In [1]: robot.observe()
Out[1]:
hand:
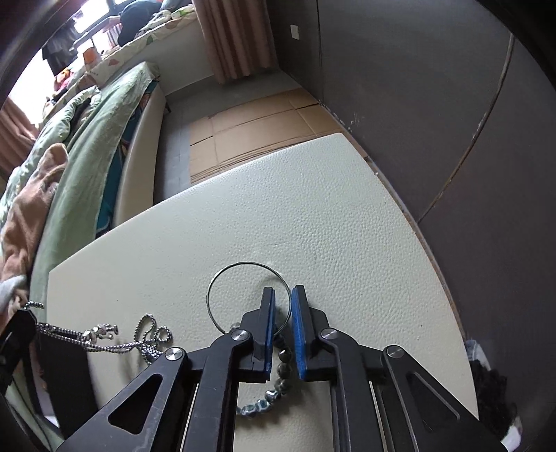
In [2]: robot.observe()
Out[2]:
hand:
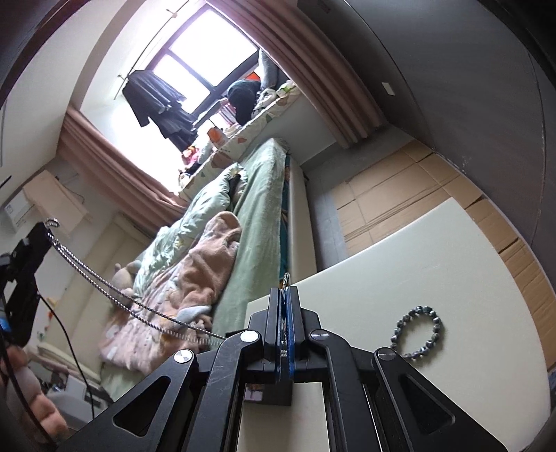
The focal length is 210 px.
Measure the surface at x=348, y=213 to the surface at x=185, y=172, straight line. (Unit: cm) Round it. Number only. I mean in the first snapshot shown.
86
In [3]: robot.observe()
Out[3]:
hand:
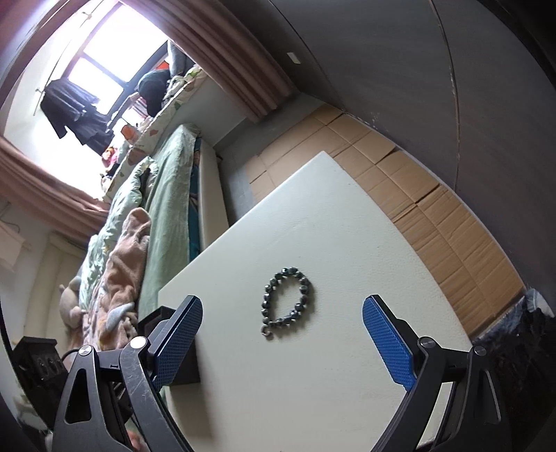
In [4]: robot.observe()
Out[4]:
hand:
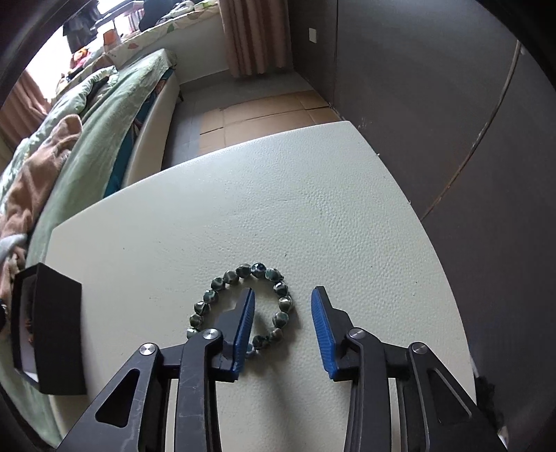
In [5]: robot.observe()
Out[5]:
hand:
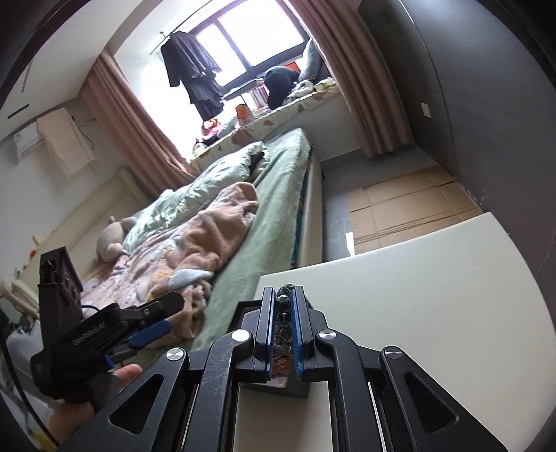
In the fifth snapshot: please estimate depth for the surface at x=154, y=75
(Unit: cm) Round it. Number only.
162
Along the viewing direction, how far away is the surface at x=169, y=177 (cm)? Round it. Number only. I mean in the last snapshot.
186
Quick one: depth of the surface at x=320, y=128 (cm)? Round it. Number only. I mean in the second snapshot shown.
150
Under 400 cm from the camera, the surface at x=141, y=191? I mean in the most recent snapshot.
Yes
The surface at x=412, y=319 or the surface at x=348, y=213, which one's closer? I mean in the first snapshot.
surface at x=412, y=319
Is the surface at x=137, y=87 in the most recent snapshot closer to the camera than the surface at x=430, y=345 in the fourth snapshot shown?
No
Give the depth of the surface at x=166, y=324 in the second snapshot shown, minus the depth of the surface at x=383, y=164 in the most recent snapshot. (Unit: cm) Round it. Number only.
-91
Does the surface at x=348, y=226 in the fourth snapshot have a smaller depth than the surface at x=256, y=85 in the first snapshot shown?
Yes
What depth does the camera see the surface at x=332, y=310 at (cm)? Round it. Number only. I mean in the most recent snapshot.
28
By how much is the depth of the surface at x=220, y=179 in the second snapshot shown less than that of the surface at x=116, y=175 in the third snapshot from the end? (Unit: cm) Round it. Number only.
44
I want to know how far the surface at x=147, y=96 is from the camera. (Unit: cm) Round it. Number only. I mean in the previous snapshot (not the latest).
59
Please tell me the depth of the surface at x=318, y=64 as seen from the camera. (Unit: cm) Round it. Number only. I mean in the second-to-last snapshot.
84
